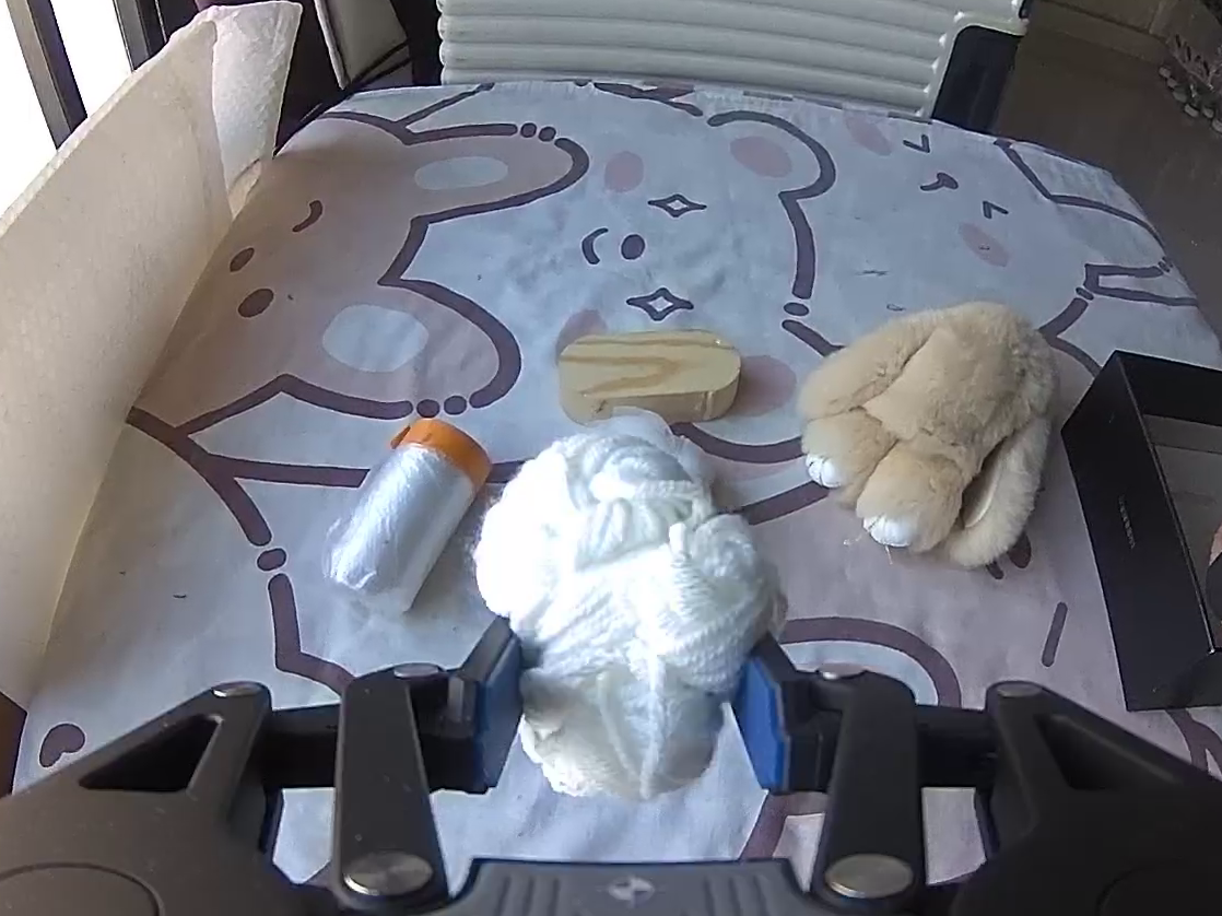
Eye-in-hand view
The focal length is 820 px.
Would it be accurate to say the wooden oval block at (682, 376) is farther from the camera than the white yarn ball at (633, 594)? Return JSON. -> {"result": "yes"}
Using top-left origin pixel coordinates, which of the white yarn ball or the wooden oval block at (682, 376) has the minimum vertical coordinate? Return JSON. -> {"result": "the wooden oval block"}
